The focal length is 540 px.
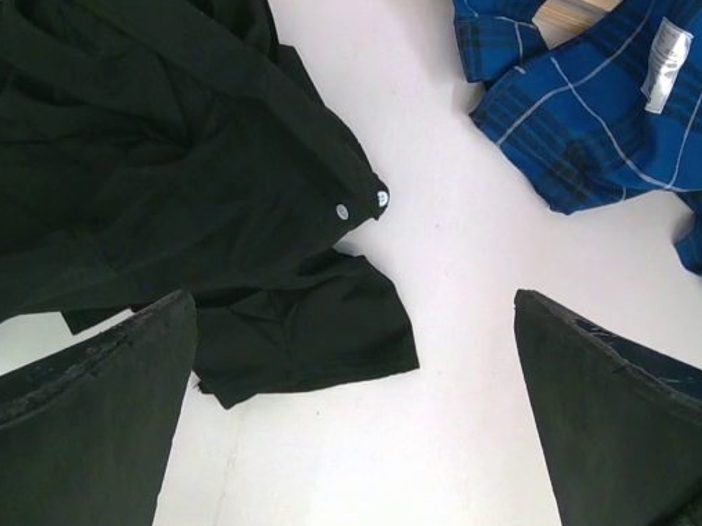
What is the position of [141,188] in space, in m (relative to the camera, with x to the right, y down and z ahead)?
(-0.112, -0.040, 0.287)

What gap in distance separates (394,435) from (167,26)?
0.29 meters

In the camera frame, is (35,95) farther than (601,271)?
No

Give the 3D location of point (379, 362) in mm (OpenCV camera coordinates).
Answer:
(20, 68, 371)

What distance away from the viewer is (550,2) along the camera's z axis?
453 mm

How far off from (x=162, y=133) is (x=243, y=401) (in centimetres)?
17.4

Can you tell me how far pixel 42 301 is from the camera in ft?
1.01

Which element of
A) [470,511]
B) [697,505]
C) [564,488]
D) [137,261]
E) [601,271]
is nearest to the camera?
[697,505]

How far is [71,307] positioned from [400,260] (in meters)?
0.22

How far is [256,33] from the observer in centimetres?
34.0

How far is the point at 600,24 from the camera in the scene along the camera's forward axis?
429mm

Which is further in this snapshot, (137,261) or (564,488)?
(137,261)

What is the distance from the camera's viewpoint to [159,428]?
4.89 inches

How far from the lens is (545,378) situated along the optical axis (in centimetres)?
12.6

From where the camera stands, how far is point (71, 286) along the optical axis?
0.28 metres

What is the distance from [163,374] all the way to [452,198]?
0.32 meters

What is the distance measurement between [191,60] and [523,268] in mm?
273

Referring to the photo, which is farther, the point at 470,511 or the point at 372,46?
the point at 372,46

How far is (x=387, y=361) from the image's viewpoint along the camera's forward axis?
1.219ft

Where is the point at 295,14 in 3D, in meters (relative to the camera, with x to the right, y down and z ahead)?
(-0.047, -0.208, 0.439)

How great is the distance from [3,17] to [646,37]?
1.437 ft

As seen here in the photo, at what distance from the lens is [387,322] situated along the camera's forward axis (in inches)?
14.82

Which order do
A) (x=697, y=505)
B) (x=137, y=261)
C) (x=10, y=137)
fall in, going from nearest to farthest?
(x=697, y=505) < (x=137, y=261) < (x=10, y=137)
